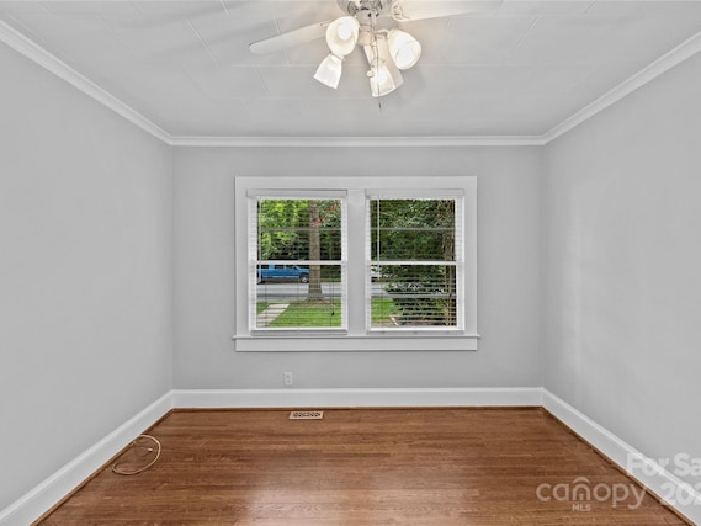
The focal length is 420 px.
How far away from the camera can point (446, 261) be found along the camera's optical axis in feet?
12.9

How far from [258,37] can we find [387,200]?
205 centimetres

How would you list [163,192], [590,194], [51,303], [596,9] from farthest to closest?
[163,192]
[590,194]
[51,303]
[596,9]

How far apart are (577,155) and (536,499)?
2477 mm

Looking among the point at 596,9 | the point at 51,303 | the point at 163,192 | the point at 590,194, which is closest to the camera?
the point at 596,9

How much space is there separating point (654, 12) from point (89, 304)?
3.50 m

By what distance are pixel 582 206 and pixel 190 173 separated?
336 centimetres

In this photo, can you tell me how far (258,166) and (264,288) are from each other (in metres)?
1.13

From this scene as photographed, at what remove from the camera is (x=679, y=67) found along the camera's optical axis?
2.25m

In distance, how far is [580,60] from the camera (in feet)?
7.77

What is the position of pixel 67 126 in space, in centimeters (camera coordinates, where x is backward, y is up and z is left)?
(-255, 82, 169)

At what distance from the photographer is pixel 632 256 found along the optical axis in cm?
265

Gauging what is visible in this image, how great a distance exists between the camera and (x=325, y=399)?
3.89m

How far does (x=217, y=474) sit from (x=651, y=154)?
132 inches

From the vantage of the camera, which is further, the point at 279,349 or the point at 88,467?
the point at 279,349

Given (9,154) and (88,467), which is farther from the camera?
(88,467)

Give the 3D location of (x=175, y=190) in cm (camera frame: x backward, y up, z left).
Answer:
(-391, 67, 161)

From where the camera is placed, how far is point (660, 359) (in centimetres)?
241

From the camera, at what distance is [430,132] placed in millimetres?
3653

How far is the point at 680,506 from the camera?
2.25 meters

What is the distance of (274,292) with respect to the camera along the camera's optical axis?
3.95 metres

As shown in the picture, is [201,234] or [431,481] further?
[201,234]

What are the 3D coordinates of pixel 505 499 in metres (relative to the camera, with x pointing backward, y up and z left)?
(-2.41, -1.37, -0.90)
